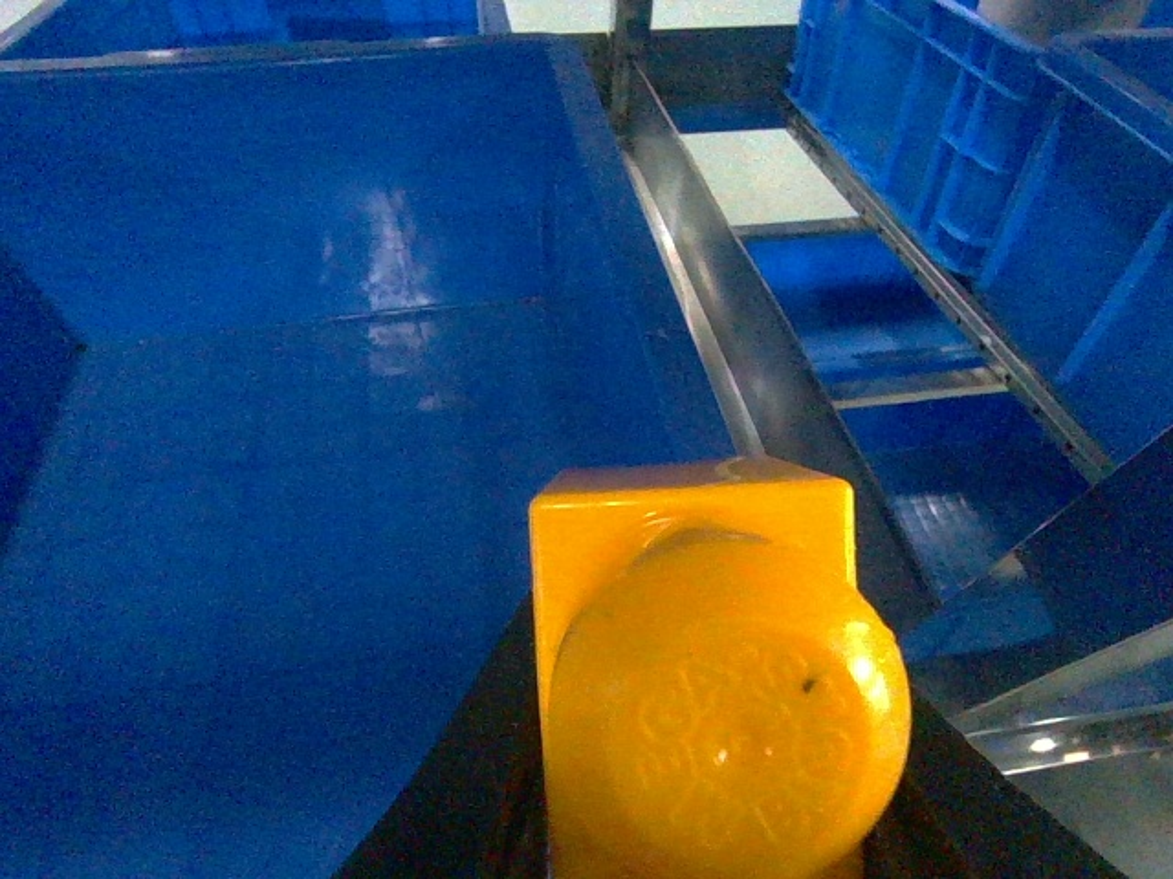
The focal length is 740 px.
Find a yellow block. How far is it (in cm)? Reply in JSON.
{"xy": [723, 685], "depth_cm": 6.0}
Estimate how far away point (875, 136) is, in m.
0.66
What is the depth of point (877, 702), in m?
0.06
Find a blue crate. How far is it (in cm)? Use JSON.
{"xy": [1082, 337], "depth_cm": 43.1}
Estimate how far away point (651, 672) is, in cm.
6.0
